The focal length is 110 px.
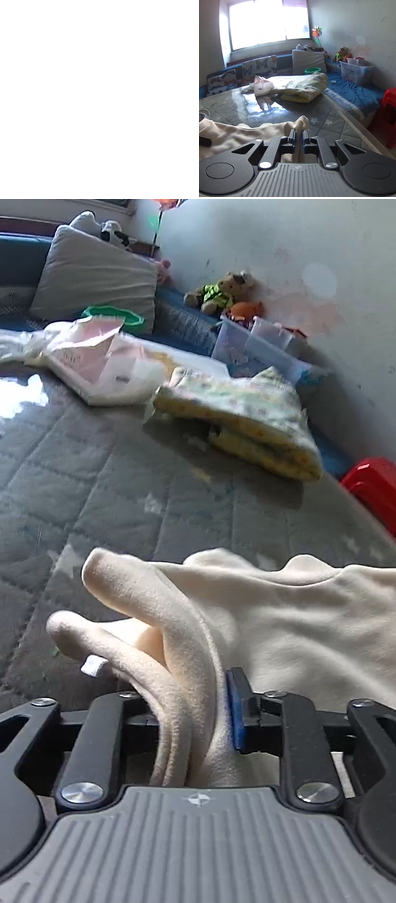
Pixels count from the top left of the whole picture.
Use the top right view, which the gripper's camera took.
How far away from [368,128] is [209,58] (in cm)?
275.1

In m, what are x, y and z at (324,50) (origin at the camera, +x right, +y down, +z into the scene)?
(0.584, -1.085, 2.293)

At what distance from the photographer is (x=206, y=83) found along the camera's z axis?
1.670 m

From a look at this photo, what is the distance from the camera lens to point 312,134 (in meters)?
0.236

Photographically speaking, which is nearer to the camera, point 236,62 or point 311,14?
point 236,62

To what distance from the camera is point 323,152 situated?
0.067 m

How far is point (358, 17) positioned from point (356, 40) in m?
0.373

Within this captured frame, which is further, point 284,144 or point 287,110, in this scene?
point 287,110

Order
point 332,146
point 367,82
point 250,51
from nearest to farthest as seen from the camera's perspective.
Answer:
point 332,146
point 367,82
point 250,51

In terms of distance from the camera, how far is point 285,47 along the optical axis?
2498 mm

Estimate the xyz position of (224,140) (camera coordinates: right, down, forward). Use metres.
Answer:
(-0.145, 0.081, 0.175)

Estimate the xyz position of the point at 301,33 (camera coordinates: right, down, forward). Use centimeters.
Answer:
(8.9, -171.5, 262.1)

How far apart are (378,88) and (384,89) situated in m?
0.106

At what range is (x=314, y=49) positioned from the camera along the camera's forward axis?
2156mm

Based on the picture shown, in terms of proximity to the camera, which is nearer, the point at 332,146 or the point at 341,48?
the point at 332,146

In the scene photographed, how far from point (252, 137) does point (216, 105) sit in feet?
1.266

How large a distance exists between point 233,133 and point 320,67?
6.141 feet

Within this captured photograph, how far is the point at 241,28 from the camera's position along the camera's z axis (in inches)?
83.44

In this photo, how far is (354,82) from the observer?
1283 millimetres

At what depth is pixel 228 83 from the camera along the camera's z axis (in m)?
1.620

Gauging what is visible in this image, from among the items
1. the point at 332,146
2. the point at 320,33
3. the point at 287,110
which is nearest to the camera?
the point at 332,146

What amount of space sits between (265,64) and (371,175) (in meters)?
1.917

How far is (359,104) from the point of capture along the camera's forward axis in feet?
2.842
